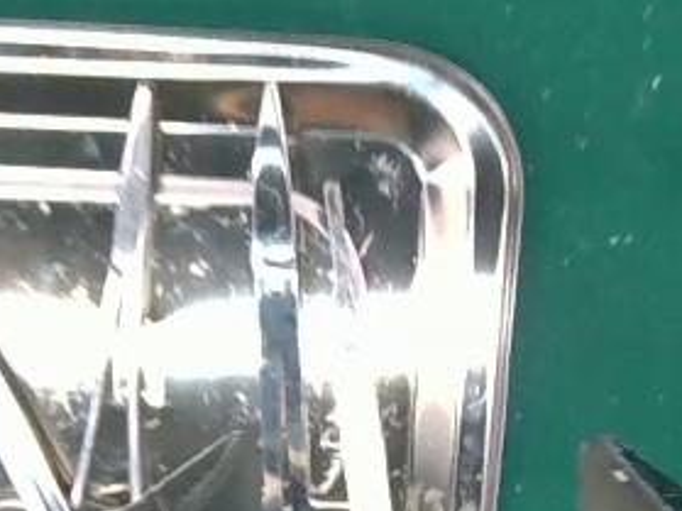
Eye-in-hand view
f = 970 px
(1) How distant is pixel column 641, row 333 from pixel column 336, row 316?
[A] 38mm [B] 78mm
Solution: [B] 78mm
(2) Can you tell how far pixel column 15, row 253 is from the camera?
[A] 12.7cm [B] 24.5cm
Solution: [B] 24.5cm
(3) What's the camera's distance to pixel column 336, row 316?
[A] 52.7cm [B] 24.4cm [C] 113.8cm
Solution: [B] 24.4cm
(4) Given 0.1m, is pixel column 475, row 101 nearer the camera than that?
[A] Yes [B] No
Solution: [B] No
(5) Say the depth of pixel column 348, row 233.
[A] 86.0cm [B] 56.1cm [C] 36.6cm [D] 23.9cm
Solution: [D] 23.9cm
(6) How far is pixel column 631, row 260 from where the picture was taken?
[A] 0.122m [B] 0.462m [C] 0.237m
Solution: [C] 0.237m
